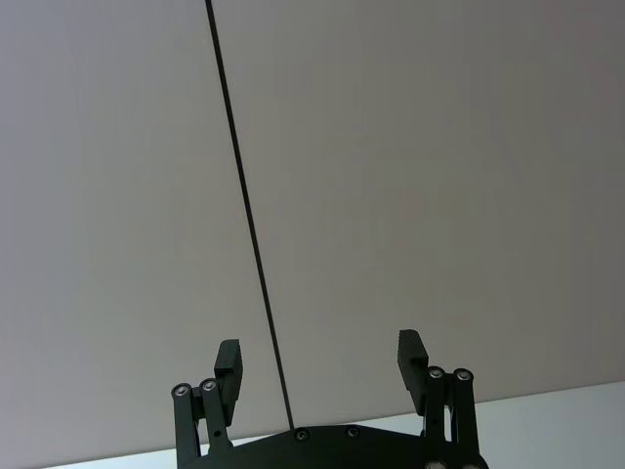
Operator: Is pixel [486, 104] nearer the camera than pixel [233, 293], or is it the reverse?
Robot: Pixel [486, 104]
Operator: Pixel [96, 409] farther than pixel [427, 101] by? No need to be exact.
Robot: 10 centimeters
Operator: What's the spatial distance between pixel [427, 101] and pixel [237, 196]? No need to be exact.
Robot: 16 centimeters
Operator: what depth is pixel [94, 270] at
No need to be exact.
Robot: 33 centimeters
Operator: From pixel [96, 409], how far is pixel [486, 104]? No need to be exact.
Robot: 45 centimeters
